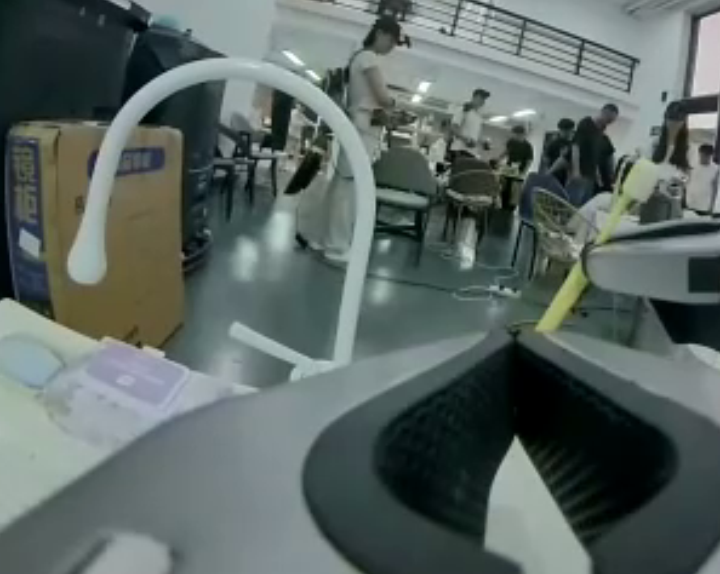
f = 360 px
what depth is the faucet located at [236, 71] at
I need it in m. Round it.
0.2m, roughly.
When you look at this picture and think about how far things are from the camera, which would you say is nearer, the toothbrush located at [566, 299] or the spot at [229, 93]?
That would be the toothbrush located at [566, 299].
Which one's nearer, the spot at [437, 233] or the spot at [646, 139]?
The spot at [437, 233] is nearer.
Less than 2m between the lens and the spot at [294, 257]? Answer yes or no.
No
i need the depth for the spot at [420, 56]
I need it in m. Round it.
Roughly 5.4m.
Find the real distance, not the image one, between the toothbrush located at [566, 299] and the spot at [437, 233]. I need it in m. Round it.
About 3.5m apart.
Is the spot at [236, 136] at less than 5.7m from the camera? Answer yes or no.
Yes
